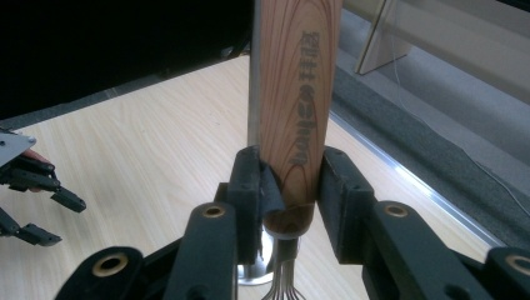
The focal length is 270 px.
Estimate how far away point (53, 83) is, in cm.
112.2
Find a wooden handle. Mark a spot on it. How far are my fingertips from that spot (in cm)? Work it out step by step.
Where the fingertips would meet: at (286, 165), depth ≈ 11.2 cm
Wooden handle: at (299, 31), depth ≈ 7.6 cm
Forward = object depth − fingertip depth = 7.6 − 11.2 = -3.6 cm
Right of the fingertips ≈ 0.1 cm
Down from the fingertips ≈ -4.0 cm
Total distance = √(forward² + right² + down²) = √((-3.6)² + 0.1² + (-4.0)²) = 5.4 cm
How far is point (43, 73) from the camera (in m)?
1.071
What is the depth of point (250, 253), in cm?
7.8
